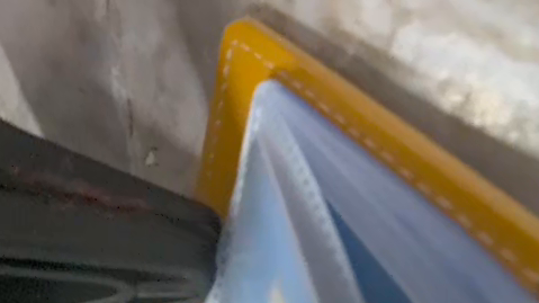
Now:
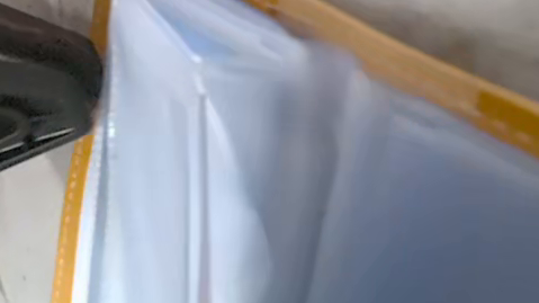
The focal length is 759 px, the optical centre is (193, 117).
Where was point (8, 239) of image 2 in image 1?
out of view
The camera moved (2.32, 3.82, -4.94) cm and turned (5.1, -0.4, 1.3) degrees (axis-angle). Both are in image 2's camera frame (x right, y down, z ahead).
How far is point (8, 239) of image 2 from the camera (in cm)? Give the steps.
Same point in image 1: out of view, so can't triangulate
Depth ≈ 23.8 cm
